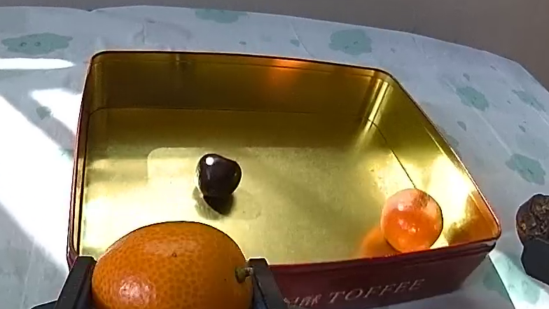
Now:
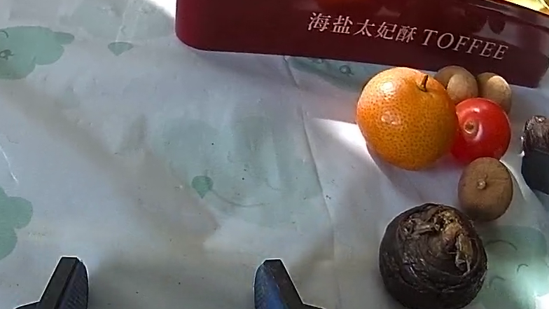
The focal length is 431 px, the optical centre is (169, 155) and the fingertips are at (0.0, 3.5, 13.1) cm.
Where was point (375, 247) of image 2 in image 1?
out of view
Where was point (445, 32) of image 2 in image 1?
[353, 289]
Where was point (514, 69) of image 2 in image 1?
[432, 287]
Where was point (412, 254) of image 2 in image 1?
out of view
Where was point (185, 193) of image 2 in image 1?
out of view
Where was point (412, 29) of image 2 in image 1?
[317, 295]
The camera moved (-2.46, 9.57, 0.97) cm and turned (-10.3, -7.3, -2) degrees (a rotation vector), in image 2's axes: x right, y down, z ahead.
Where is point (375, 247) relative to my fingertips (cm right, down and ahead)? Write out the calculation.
Match in image 1: out of view, so can't triangulate
Estimated depth: about 13.4 cm
Right of the camera: about 7.1 cm
Down from the camera: about 3.2 cm
Offset = (right, down, depth) - fingertips = (7.1, 3.2, 13.4) - (0.0, 3.5, 13.1) = (7.1, -0.3, 0.3) cm
Is that point where the fingertips would close? no
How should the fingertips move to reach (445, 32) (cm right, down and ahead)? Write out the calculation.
Match in image 1: (353, 289)
Lens distortion: too large to triangulate
Estimated depth: about 17.4 cm
Right of the camera: about 13.6 cm
Down from the camera: about -6.0 cm
Offset = (right, down, depth) - fingertips = (13.6, -6.0, 17.4) - (0.0, 3.5, 13.1) = (13.6, -9.5, 4.3) cm
Is that point where the fingertips would close? no
